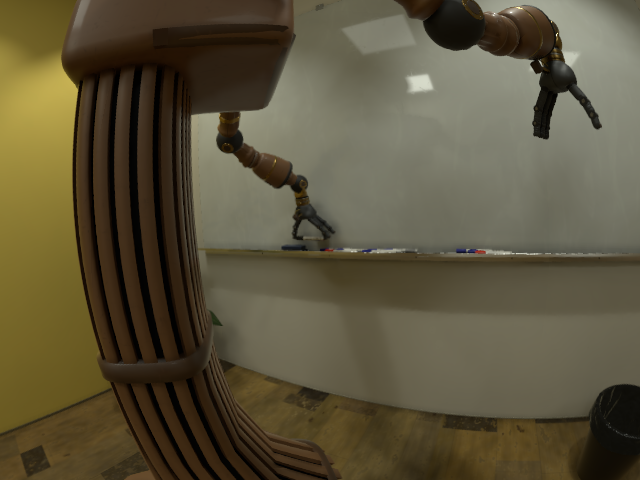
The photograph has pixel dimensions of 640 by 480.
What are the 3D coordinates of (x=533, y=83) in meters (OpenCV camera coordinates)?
(0.790, -0.579, 0.767)

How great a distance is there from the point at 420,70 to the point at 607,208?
0.90 metres

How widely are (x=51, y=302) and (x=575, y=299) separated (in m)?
2.37

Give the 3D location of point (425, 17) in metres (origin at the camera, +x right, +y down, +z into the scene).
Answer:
(0.152, -0.321, 0.316)

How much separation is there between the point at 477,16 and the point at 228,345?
1.91 meters

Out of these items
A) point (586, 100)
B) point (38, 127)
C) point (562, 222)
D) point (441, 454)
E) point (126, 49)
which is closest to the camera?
point (126, 49)

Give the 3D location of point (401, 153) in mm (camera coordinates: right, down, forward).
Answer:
(314, -334, 1063)

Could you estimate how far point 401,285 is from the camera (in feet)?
3.75

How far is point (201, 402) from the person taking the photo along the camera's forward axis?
0.39 meters

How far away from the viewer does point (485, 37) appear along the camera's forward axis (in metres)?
0.33

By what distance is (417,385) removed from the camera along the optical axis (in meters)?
1.15

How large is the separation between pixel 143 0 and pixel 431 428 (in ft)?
5.14

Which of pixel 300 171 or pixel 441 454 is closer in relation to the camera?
pixel 441 454

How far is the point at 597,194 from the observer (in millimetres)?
710

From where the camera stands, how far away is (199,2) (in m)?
0.29

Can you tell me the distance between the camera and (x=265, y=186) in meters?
1.39

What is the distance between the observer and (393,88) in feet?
3.39

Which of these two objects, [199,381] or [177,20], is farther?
[199,381]

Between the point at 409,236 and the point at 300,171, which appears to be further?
the point at 300,171

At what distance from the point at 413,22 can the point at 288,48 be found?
94.7 cm

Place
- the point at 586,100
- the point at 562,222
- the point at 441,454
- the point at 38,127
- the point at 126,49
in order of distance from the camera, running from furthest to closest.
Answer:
the point at 38,127 > the point at 441,454 > the point at 562,222 > the point at 586,100 > the point at 126,49

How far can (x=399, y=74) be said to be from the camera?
39.83 inches

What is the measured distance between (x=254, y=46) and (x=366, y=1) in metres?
1.09
